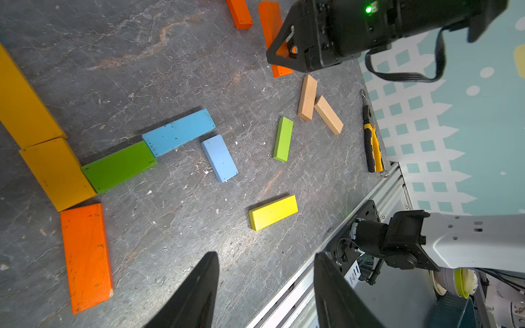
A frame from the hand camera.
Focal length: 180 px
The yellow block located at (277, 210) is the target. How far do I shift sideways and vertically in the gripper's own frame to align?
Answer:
Right 2.2 cm / down 11.7 cm.
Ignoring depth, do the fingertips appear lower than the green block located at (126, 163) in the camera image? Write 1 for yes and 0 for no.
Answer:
1.
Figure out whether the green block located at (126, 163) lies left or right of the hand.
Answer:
Left.
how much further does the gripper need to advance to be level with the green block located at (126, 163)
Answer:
11.4 cm.
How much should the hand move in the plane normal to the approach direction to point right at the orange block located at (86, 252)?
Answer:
Left 17.0 cm / down 6.5 cm.
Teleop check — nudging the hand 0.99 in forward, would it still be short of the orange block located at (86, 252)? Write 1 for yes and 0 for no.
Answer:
1
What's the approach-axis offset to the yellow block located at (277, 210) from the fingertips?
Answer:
17.0 cm.
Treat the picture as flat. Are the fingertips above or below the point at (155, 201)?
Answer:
Below.
